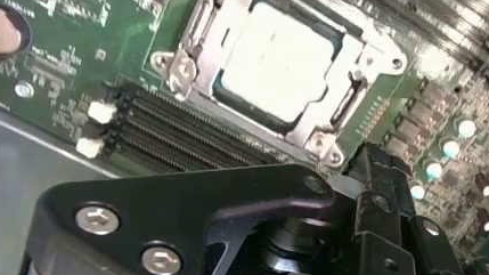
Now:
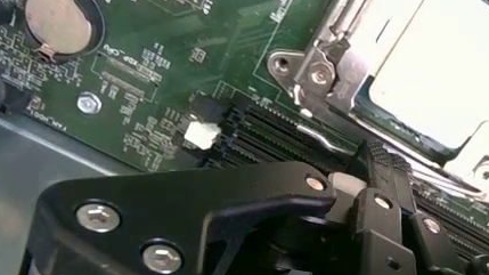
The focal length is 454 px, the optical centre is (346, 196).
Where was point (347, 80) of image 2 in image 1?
[204, 73]
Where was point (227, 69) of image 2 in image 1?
[122, 64]
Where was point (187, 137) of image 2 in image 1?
[89, 113]
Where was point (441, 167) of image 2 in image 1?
[284, 137]
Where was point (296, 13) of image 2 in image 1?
[167, 24]
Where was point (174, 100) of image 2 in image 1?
[87, 88]
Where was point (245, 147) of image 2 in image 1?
[139, 122]
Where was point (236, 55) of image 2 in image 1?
[127, 55]
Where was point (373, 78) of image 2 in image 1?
[223, 71]
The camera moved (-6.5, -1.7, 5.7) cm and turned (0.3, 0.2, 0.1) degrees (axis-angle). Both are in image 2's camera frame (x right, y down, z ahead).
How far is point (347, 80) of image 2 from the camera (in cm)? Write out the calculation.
In image 1: (204, 73)
Lens distortion: small
With the camera's turn undone = (204, 73) rotated by (-0.3, -0.2, -0.1) degrees = (202, 76)
Disparity in x = 202 − 347 = -145 px
Pixels from centre = 202 − 346 = -144 px
Depth = (focal length × move right − pixels from centre × move ahead) ÷ disparity = (454 × (-6.5) − (-144) × 5.7) ÷ (-145) = (-2951 − (-820.8)) ÷ (-145) = -2130.2 ÷ (-145) = 14.7 cm
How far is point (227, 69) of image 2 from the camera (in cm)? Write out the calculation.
In image 1: (122, 64)
Lens distortion: small
With the camera's turn undone = (122, 64) rotated by (-0.3, -0.2, -0.1) degrees = (120, 67)
Disparity in x = 120 − 227 = -107 px
Pixels from centre = 120 − 346 = -226 px
Depth = (focal length × move right − pixels from centre × move ahead) ÷ disparity = (454 × (-6.5) − (-226) × 5.7) ÷ (-107) = (-2951 − (-1288.2)) ÷ (-107) = -1662.8 ÷ (-107) = 15.5 cm
